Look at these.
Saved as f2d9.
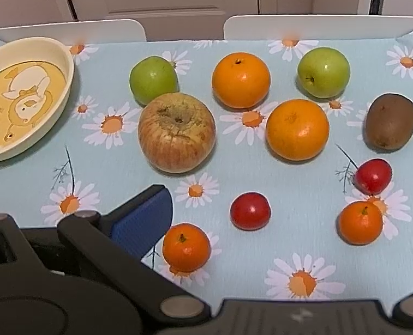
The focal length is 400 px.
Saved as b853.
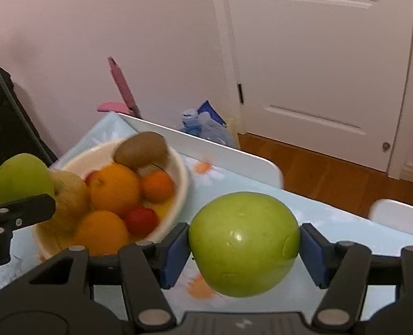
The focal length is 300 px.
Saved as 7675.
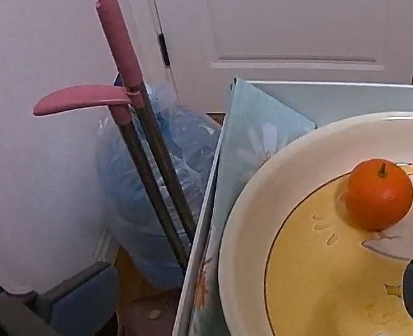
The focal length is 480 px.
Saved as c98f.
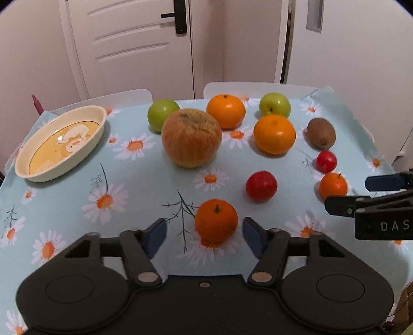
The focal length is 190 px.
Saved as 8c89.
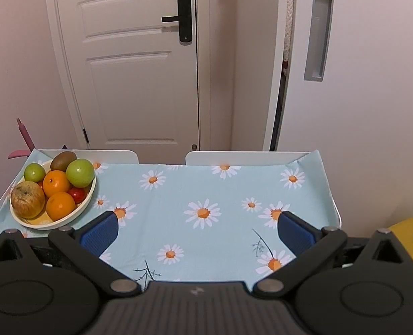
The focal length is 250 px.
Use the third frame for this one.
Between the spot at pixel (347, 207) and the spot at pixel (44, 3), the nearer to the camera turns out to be the spot at pixel (347, 207).
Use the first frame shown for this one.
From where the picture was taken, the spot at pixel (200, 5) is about 143 centimetres away.
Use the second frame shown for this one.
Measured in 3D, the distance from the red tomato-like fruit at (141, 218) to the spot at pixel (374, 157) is 122 centimetres.
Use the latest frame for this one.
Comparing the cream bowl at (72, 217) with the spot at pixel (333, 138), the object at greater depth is the spot at pixel (333, 138).
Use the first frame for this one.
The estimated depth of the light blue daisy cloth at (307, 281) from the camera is 31 centimetres.
